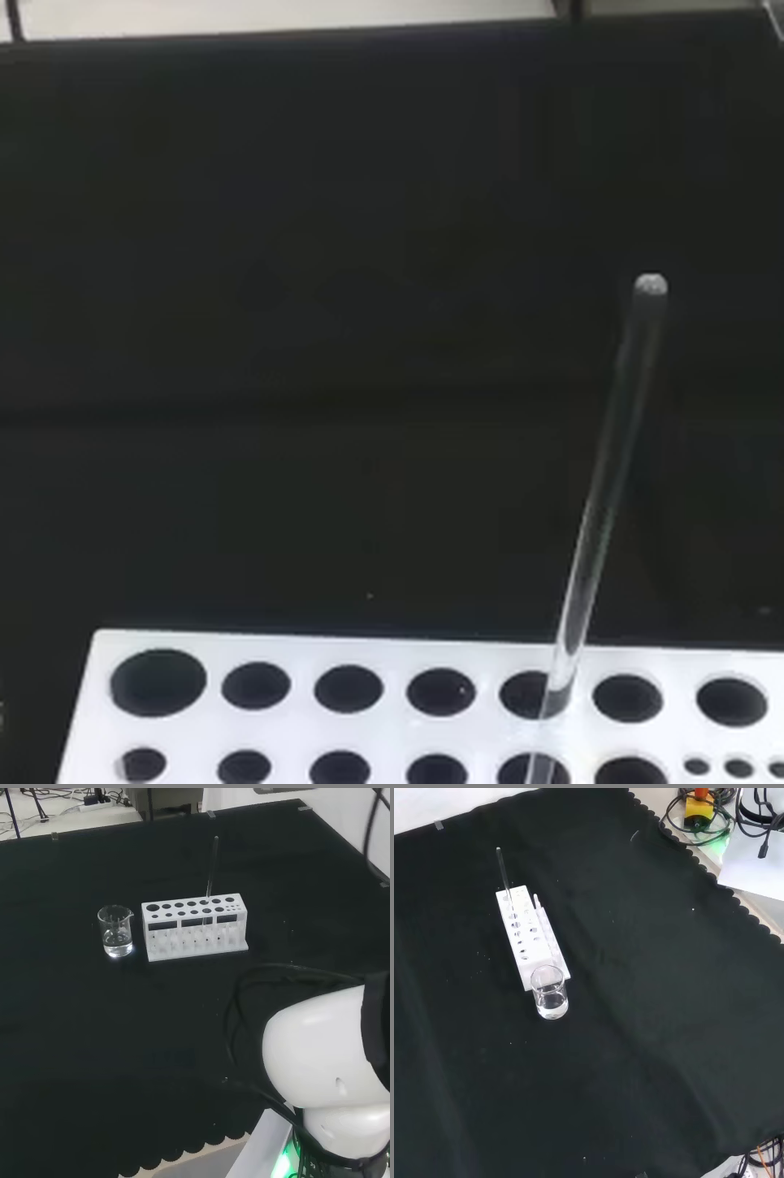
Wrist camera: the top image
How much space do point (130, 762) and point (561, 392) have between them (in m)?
0.33

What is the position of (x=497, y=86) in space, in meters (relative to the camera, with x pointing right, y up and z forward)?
(0.058, 0.169, 1.001)

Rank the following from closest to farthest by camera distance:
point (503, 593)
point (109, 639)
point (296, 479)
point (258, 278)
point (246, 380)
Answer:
point (109, 639), point (503, 593), point (296, 479), point (246, 380), point (258, 278)

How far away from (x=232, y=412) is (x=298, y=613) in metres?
0.13

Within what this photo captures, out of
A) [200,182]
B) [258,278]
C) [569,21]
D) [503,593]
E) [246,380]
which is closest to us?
[503,593]

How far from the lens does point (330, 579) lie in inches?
27.79

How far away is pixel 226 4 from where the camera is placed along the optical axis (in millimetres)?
2615

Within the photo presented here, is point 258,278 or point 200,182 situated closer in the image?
point 258,278

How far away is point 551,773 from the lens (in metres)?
0.52

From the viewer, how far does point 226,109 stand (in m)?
0.98

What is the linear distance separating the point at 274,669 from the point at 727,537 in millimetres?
242

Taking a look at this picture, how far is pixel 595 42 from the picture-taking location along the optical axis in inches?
40.87

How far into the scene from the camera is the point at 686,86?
3.281 ft

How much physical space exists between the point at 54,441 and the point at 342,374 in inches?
5.19

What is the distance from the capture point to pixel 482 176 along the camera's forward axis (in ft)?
3.05

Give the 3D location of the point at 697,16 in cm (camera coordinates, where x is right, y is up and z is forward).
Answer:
(17.9, 22.0, 106.2)

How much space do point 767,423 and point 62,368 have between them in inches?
12.44

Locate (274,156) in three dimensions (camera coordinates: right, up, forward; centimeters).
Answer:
(-6.1, 12.4, 94.7)

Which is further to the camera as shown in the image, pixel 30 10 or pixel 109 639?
pixel 30 10

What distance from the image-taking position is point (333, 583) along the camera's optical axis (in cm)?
70.3

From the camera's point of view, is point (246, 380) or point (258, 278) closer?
point (246, 380)

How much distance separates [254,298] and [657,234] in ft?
0.67

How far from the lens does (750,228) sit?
89.2cm
